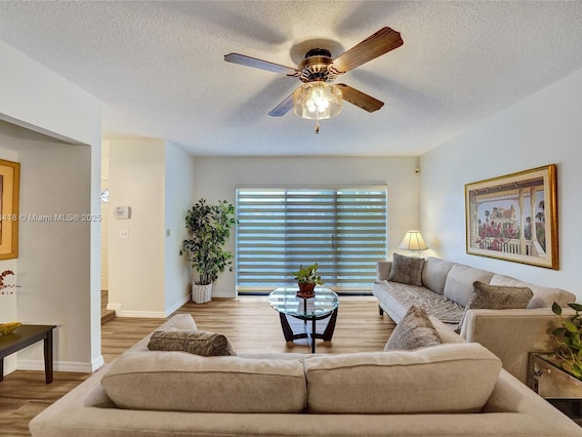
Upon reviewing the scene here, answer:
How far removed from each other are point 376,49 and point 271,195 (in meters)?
3.84

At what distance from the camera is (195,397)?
102 centimetres

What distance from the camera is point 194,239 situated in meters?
4.87

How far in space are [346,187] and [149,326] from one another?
3622 millimetres

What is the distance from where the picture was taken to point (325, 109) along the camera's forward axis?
1.93 m

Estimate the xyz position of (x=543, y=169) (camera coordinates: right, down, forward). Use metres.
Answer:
(2.12, -0.41, 2.41)

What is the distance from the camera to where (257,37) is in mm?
1785

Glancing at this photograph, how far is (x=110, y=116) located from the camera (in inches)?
124

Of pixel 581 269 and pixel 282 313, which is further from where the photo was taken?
pixel 282 313

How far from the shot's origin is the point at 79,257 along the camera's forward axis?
2.64 meters

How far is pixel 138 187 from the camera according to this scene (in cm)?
413

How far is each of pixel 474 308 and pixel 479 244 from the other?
59.3 inches

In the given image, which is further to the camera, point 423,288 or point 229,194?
point 229,194

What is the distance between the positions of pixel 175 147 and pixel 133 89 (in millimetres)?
1950

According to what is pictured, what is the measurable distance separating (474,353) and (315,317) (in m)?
1.74

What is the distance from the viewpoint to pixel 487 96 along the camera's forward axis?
8.50 ft

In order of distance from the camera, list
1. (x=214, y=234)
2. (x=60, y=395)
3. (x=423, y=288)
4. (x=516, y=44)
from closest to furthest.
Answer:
(x=516, y=44) → (x=60, y=395) → (x=423, y=288) → (x=214, y=234)

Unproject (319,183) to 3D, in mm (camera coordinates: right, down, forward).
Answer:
(494, -619, 5110)

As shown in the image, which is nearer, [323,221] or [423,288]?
[423,288]

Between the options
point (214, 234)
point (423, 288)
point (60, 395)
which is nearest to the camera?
point (60, 395)

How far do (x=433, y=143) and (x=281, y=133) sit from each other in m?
2.23

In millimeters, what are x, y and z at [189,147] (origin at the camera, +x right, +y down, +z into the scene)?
(-1546, -1084, 4501)

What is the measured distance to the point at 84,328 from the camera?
2650mm
